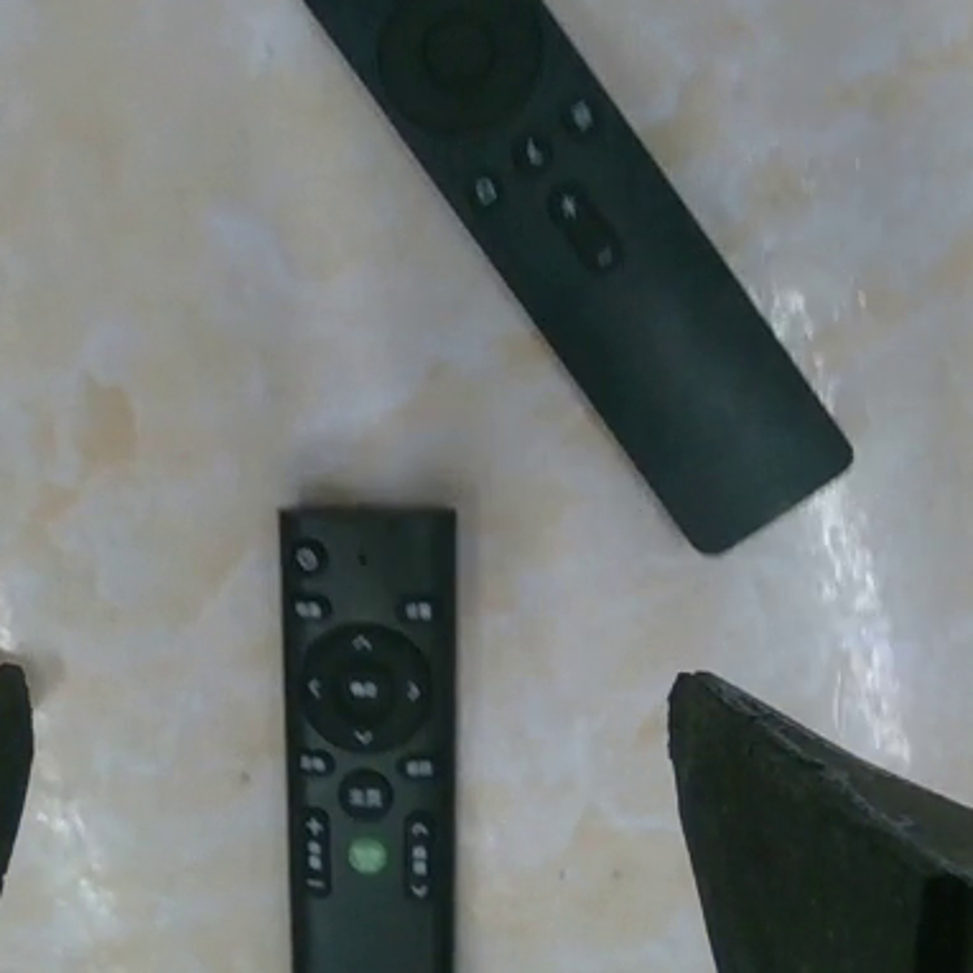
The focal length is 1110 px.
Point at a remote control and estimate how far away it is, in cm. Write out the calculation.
Pixel: (434, 14)
Edge pixels: (497, 269), (653, 159)
Size in the image = √((653 - 497)² + (269 - 159)²) = 191 px
Physical size ≈ 3.8 cm
Distance from the camera = focal length · physical size / size in the image = 1110 · 3.8 / 191 = 22.1 cm
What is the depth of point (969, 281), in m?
0.229
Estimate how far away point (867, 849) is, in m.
0.091
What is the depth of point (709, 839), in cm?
13.2
